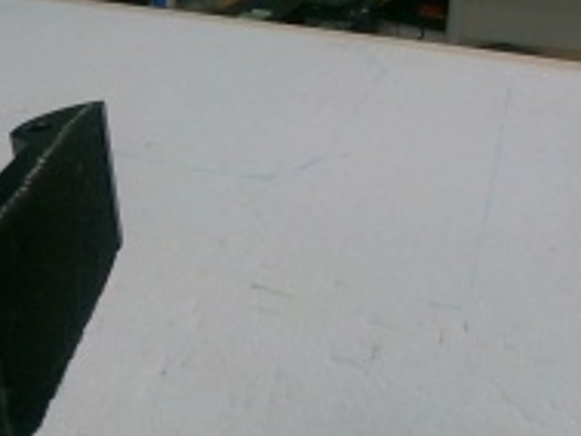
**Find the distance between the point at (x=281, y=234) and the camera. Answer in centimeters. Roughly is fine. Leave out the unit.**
24

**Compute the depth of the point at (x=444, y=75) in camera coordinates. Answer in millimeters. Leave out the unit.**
379

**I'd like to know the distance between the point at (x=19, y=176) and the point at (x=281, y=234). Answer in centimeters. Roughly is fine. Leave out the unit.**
16

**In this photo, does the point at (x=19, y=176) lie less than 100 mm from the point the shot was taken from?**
Yes.

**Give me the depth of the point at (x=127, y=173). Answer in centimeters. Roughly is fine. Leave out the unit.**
27

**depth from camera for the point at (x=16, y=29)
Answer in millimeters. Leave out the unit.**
440

